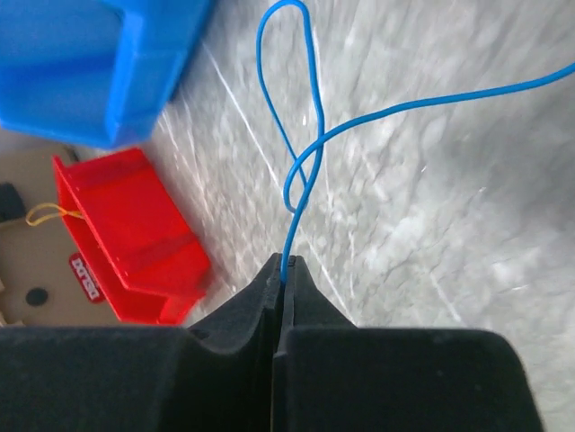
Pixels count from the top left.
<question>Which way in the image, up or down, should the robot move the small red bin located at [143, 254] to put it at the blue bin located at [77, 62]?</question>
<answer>up</answer>
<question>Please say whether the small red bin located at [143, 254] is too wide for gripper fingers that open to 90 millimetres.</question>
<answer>yes</answer>
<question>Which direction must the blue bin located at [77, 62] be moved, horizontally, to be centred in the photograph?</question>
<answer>right</answer>
